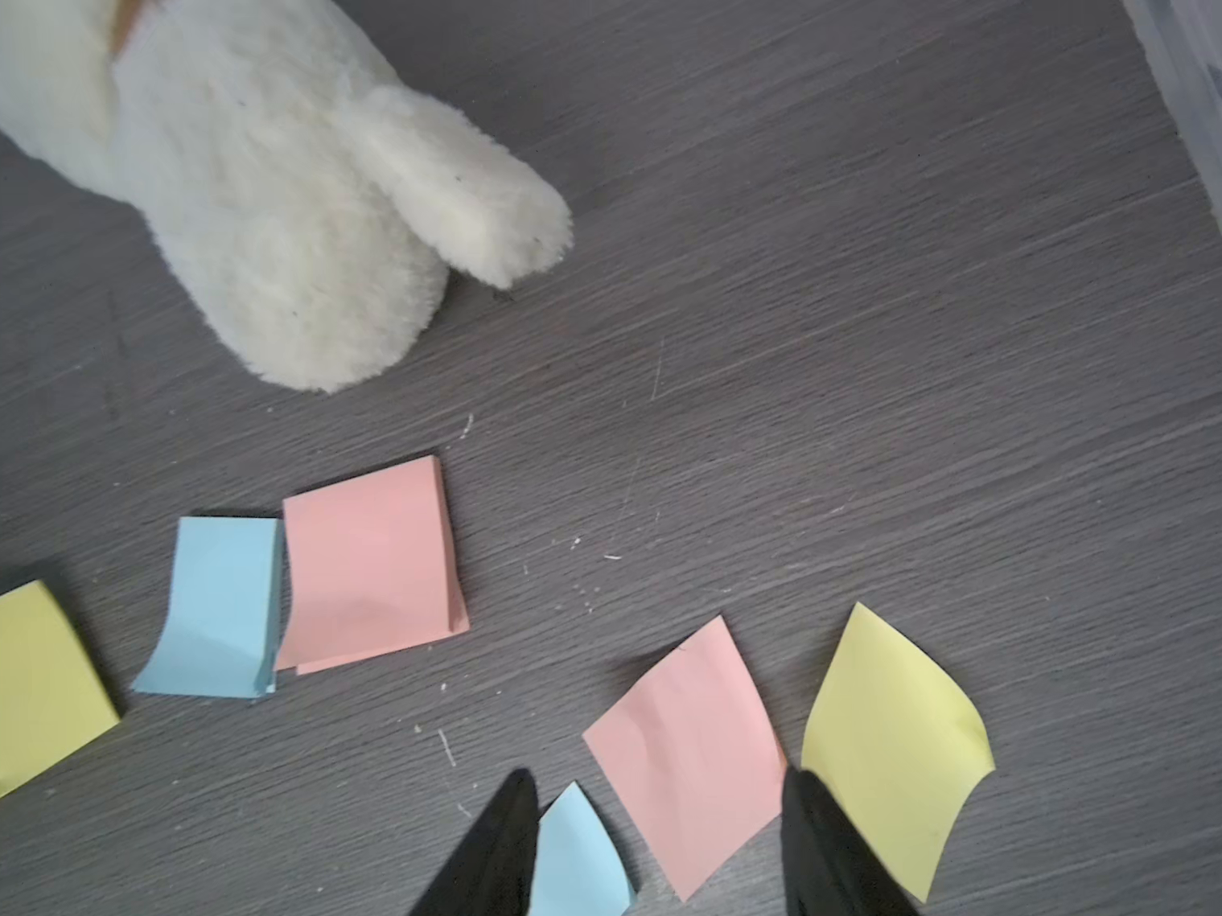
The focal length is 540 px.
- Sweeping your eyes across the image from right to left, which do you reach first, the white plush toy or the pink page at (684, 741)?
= the pink page
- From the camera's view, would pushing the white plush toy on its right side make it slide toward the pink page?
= no
